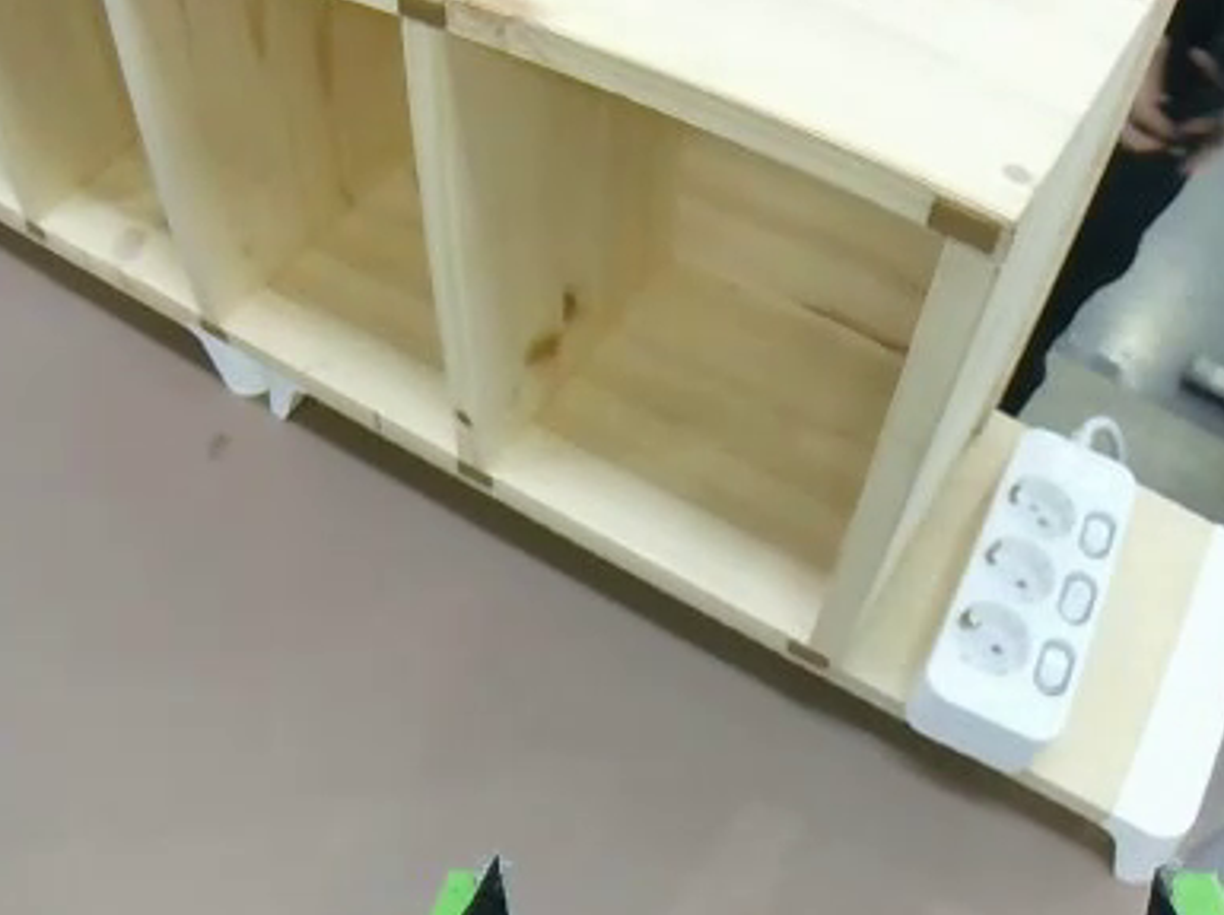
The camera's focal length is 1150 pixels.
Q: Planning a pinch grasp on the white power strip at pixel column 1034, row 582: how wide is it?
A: about 2.7 inches
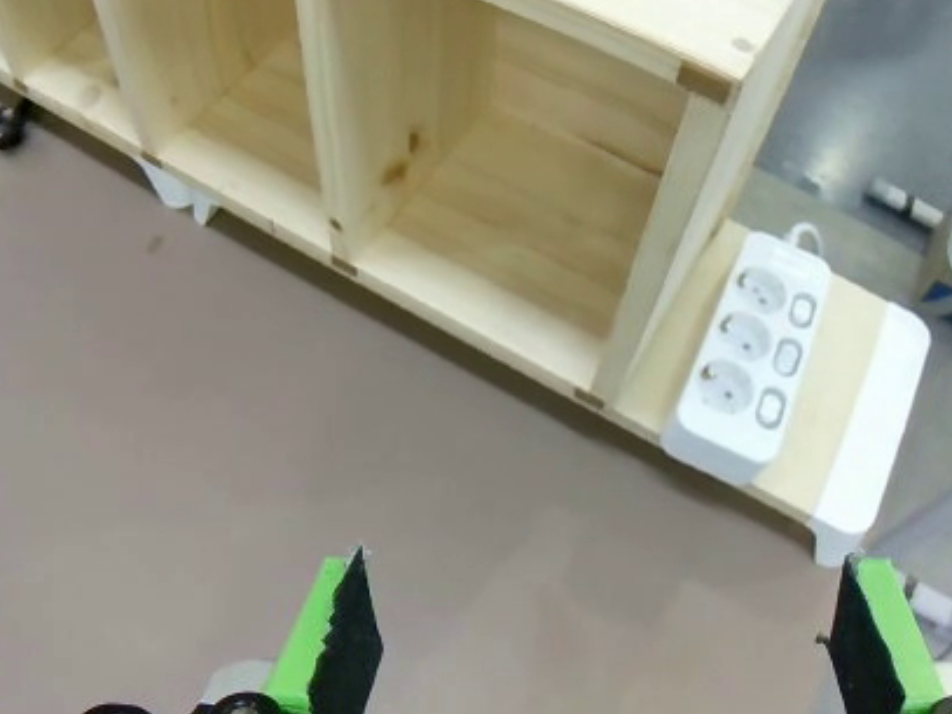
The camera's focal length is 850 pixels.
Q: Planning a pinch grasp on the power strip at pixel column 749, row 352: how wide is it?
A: about 2.7 inches
